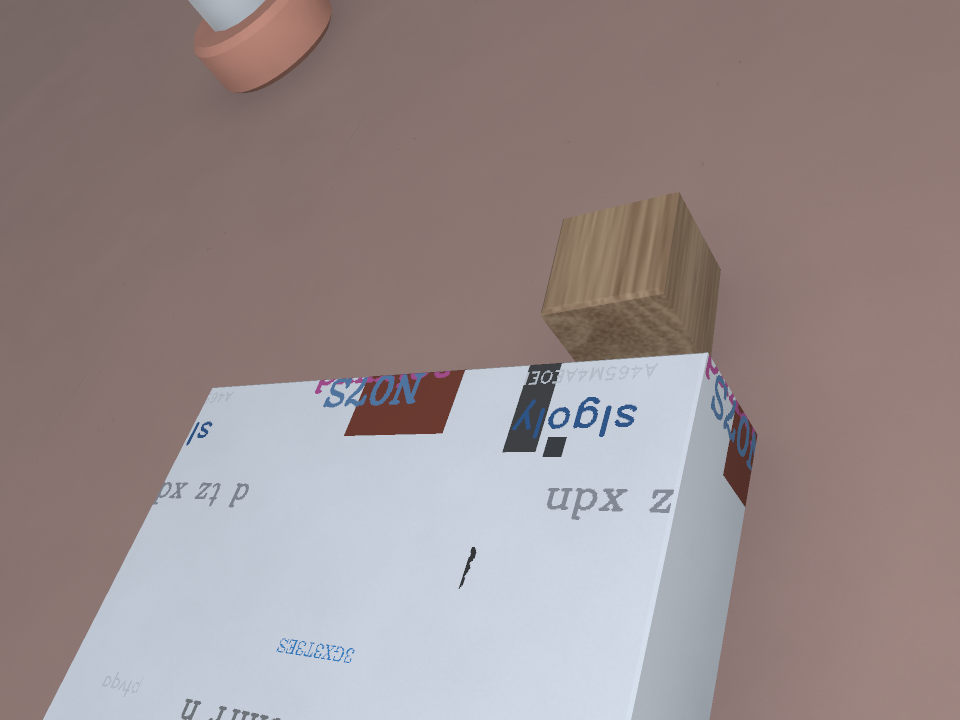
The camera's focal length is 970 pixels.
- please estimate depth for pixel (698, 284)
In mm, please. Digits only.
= 278
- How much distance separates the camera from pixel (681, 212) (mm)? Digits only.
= 273
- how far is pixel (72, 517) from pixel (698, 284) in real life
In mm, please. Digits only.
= 279
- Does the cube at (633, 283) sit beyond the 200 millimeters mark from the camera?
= yes
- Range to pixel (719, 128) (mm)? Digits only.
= 338
